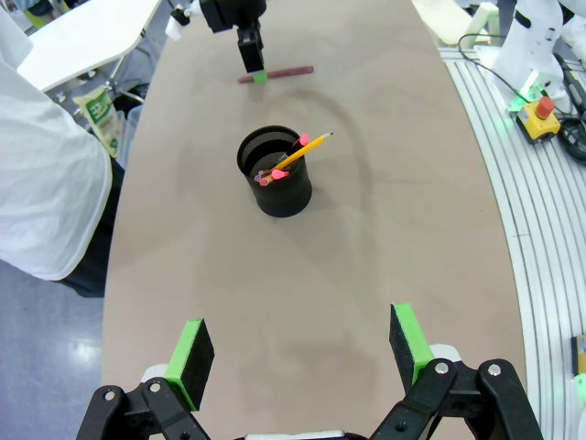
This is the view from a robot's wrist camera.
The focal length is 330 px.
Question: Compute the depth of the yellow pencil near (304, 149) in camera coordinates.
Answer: about 35.9 cm

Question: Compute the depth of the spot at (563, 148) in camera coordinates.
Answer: about 58.1 cm

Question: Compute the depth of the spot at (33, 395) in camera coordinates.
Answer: about 130.4 cm

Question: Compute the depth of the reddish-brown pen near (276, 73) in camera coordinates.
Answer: about 56.8 cm

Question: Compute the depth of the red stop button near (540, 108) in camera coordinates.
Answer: about 52.6 cm

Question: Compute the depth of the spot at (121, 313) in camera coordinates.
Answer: about 44.3 cm

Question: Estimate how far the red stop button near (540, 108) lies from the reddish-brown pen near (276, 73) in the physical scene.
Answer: about 55.2 cm

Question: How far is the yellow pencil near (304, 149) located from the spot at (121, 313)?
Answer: about 35.4 cm

